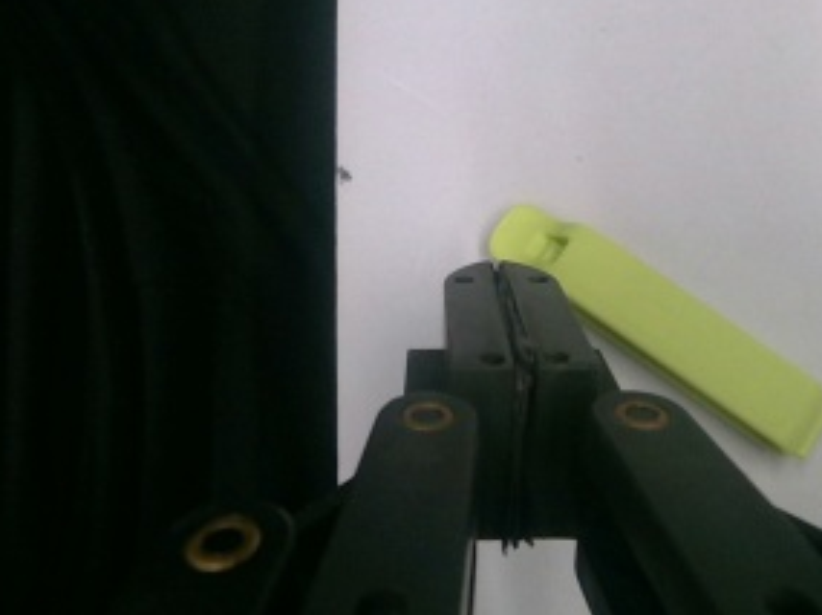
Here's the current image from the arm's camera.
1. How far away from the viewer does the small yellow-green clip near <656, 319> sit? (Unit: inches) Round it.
about 5in
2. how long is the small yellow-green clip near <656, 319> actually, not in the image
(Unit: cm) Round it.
about 7cm
